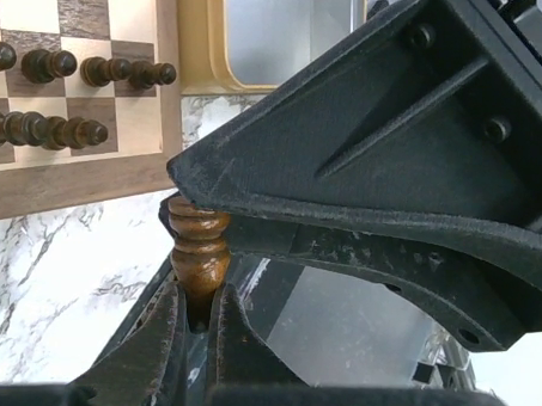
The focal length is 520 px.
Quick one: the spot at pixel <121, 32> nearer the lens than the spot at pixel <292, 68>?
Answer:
yep
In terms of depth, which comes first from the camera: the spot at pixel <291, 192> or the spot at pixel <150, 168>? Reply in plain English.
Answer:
Of the spot at pixel <291, 192> and the spot at pixel <150, 168>, the one in front from the camera's view is the spot at pixel <291, 192>.
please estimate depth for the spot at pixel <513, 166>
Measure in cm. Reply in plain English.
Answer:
Measured from the camera, the spot at pixel <513, 166> is 13.7 cm away.
